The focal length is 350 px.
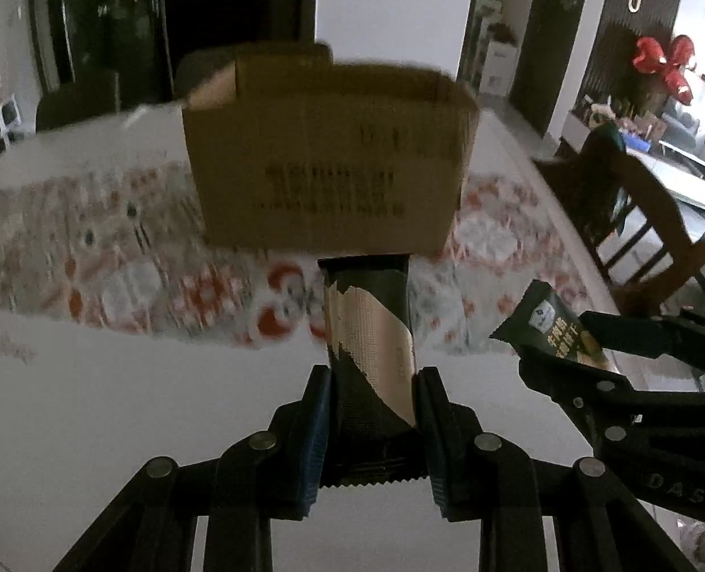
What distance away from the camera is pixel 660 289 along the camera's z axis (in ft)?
1.174

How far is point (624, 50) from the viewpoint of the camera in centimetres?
143.8

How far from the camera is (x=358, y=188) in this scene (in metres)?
0.279

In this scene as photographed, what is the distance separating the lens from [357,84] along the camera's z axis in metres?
0.336

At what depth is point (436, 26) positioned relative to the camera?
108.8 centimetres

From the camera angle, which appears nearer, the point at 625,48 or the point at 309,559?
the point at 309,559

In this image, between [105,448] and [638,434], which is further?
[105,448]

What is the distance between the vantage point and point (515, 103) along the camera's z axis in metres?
2.846

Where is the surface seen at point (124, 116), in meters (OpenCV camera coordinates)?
(-0.546, -0.398, 0.632)

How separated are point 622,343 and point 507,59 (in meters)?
3.667

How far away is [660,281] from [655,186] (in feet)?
0.564

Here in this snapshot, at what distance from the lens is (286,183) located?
275 millimetres

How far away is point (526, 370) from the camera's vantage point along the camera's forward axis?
14.2 cm

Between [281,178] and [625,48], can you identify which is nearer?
[281,178]

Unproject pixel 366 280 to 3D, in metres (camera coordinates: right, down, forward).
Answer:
(0.005, -0.002, 0.134)

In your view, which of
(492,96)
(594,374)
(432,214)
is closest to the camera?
(594,374)

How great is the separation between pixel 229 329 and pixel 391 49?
1.363 m

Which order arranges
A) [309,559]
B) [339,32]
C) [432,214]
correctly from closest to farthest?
[309,559]
[432,214]
[339,32]

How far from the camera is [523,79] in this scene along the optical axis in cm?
261.0

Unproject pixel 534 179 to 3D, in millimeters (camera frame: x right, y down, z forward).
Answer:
(271, -161, 461)

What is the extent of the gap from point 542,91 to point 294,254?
3.060 m

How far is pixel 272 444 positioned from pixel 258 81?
374 millimetres

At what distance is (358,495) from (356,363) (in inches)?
5.25
